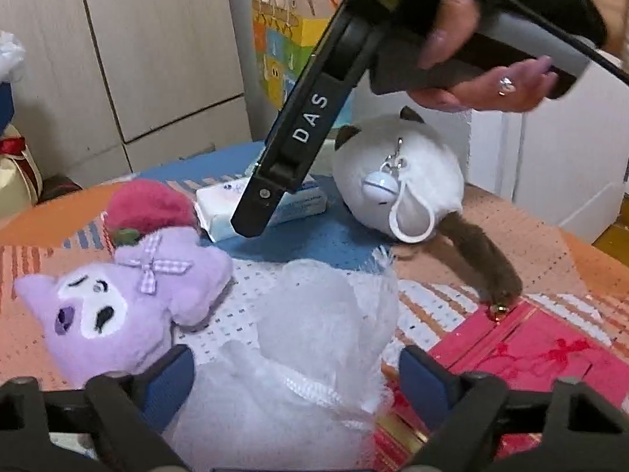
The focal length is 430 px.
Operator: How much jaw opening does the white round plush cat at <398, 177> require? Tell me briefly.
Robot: Approximately 7.1cm.
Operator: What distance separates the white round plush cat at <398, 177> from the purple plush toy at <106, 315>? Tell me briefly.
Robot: 15.9cm or so.
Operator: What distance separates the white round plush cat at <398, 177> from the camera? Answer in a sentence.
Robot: I'd say 22.0cm.
